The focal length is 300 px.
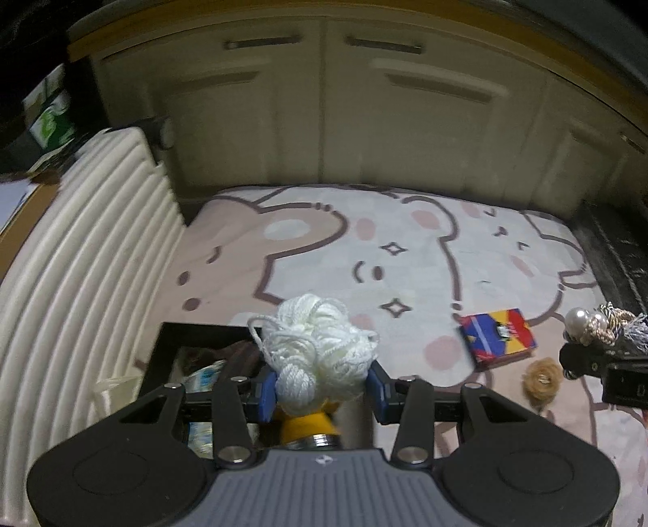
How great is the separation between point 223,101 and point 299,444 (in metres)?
0.47

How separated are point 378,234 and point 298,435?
31.0 centimetres

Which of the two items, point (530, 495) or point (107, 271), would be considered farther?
point (107, 271)

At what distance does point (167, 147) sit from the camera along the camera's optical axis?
36.8 cm

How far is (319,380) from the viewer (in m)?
0.13

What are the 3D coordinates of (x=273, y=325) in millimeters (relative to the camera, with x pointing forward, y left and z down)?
(144, 23, 15)

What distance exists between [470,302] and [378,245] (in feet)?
0.50

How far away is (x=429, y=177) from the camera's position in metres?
0.49

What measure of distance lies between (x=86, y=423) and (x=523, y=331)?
50.6 cm

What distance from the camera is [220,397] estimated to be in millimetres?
89

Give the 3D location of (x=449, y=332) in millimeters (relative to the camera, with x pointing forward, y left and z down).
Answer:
(334, -150, 44)

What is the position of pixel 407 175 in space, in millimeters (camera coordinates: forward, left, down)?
(489, -149, -209)

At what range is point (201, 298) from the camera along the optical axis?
0.37m

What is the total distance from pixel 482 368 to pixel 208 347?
0.30 metres

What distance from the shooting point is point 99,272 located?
25.8cm

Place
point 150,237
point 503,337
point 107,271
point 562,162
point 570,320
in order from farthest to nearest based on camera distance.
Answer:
1. point 562,162
2. point 150,237
3. point 503,337
4. point 107,271
5. point 570,320

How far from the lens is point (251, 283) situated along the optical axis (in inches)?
14.96

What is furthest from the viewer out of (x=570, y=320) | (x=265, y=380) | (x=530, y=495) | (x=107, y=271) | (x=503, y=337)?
(x=503, y=337)

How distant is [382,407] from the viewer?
10.4cm

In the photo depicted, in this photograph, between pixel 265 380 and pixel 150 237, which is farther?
pixel 150 237

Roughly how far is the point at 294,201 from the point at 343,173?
0.10 meters

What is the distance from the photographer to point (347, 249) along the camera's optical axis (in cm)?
41.3

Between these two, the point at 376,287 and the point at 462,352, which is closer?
the point at 462,352
